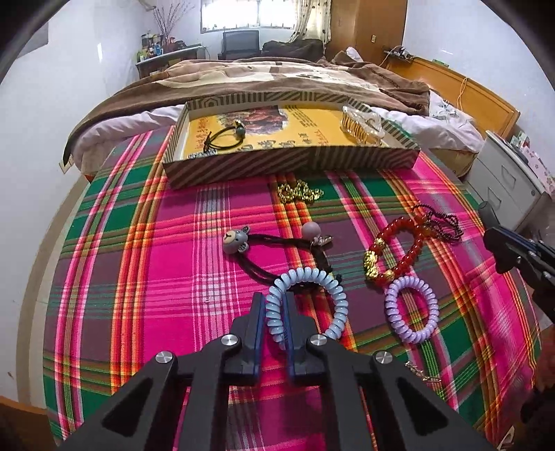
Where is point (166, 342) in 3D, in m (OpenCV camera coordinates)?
(-0.072, 0.066, 0.117)

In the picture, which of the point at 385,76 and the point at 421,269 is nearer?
the point at 421,269

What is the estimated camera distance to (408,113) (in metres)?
0.658

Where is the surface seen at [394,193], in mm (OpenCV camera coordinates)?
(138, -57, 215)

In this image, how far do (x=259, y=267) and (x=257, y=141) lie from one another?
185 mm

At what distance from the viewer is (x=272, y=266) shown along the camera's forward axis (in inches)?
6.11

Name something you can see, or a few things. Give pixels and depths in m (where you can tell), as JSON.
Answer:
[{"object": "pale blue spiral hair tie", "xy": [333, 284]}, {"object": "red bead bracelet", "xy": [413, 250]}, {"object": "striped tray", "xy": [291, 163], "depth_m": 0.212}, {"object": "black cord bracelet", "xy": [225, 137]}, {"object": "purple spiral tie", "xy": [411, 309]}, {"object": "dark bead bracelet", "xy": [446, 222]}]

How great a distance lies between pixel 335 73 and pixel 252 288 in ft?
4.932

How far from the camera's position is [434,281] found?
0.148 metres

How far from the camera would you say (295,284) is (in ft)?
0.461

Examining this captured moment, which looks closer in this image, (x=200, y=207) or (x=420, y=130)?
(x=200, y=207)

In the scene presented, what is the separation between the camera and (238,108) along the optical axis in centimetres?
33.8

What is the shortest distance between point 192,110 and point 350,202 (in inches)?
12.81

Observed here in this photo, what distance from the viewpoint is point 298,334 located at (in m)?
0.085

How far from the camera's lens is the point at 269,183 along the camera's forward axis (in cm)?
21.2

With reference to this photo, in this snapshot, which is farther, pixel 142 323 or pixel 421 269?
pixel 421 269

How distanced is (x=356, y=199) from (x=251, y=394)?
0.638ft

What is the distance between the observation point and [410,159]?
23.7cm
